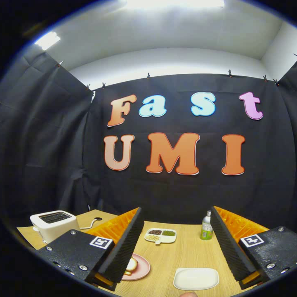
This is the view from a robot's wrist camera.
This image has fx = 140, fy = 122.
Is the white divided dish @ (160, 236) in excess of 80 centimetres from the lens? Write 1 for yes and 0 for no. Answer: 0
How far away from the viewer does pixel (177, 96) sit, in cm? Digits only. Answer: 104.9
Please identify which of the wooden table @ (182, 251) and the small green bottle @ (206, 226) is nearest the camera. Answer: wooden table
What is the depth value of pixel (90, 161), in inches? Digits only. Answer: 48.5
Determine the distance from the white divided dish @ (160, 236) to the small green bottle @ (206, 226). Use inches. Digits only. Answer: 9.5
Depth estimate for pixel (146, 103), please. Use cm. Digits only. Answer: 113.2
